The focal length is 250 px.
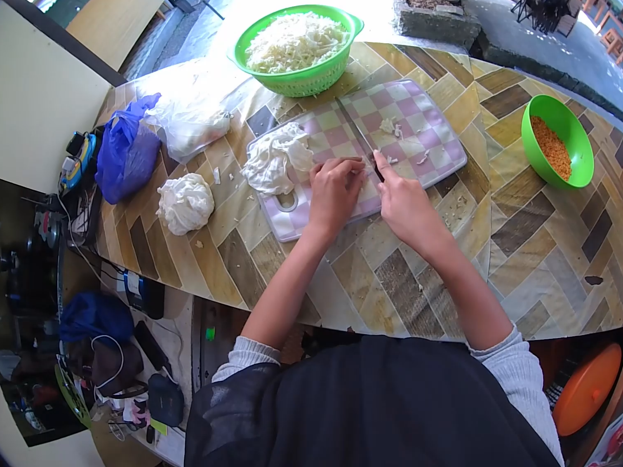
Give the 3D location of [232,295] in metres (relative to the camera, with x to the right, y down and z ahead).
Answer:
(-0.138, 0.108, 0.420)

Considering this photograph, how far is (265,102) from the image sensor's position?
0.469 metres

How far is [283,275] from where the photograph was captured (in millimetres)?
346

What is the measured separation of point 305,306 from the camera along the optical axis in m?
0.396

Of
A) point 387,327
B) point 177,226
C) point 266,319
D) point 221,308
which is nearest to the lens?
point 266,319

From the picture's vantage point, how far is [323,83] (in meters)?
0.387

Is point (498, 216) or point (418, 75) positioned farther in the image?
point (418, 75)

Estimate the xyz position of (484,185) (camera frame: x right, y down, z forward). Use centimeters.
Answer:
(30.2, -8.2, 36.4)

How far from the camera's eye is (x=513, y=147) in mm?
359

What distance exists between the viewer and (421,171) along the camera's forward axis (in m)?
0.376

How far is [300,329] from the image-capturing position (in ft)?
1.292

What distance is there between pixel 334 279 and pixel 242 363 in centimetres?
18.8

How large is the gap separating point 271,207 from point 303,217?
57 mm

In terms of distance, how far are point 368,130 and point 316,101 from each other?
0.122 meters

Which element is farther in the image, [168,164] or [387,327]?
[168,164]

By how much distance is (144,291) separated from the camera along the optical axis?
1.946ft

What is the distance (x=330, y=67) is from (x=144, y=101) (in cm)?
42.3

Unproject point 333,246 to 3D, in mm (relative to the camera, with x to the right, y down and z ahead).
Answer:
(34, 21, 402)

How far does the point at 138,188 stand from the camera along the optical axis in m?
0.496

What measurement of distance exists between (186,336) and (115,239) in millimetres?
341

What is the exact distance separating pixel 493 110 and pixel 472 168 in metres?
0.164

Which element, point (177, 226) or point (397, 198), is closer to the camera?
point (397, 198)

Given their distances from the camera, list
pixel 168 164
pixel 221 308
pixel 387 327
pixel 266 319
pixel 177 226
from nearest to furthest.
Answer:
pixel 266 319 < pixel 387 327 < pixel 177 226 < pixel 168 164 < pixel 221 308
